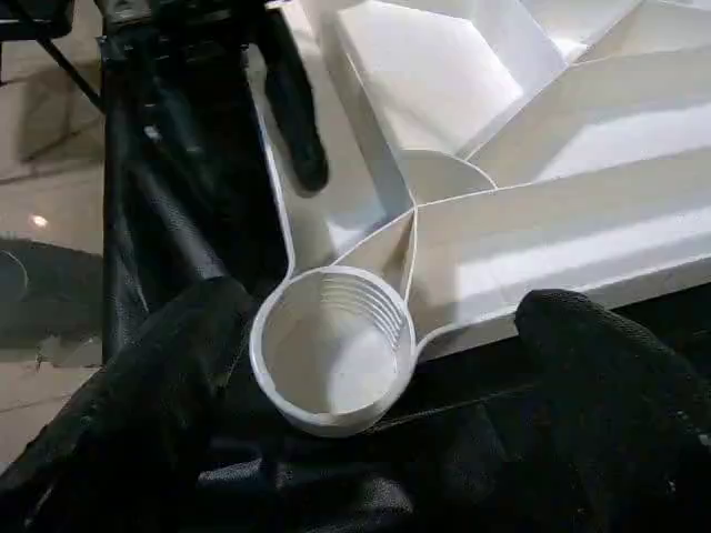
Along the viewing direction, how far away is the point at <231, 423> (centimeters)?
16.2
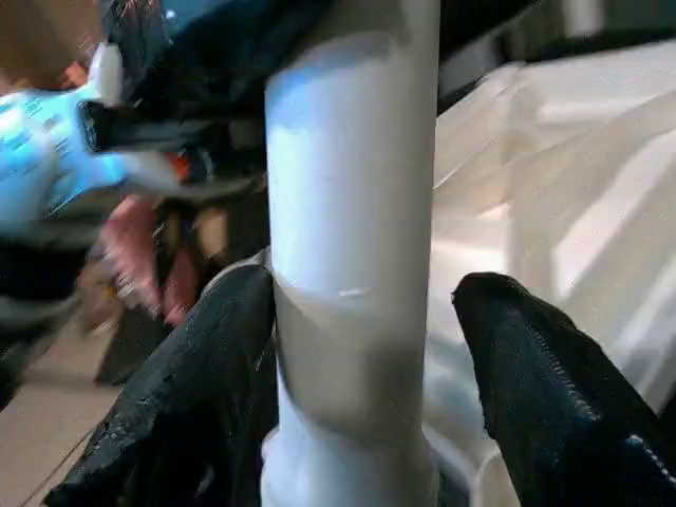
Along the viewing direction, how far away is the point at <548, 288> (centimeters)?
27.9
